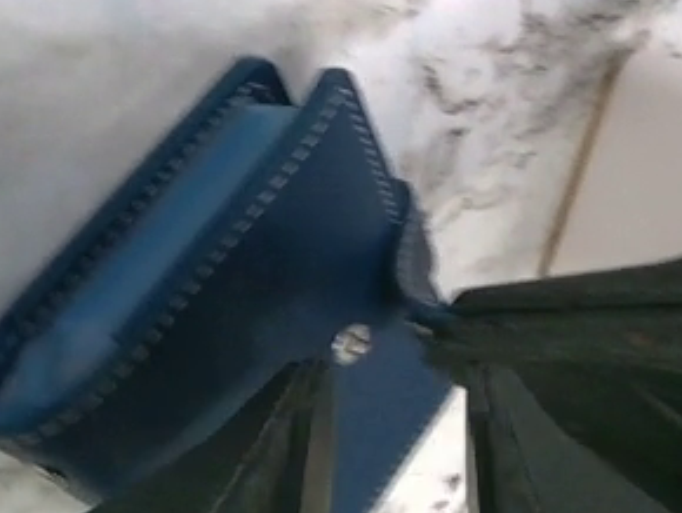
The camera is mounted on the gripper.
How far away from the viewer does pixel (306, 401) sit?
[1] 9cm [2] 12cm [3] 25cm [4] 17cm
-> [2]
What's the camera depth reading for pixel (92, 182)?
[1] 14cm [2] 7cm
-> [1]
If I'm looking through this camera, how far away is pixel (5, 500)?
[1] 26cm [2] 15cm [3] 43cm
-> [2]
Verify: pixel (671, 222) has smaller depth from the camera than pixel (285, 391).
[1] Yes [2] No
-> [2]
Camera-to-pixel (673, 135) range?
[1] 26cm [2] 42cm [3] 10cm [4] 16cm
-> [1]
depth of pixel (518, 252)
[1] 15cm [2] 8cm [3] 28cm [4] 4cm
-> [3]
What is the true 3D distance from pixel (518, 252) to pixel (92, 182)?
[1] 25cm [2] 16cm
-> [2]
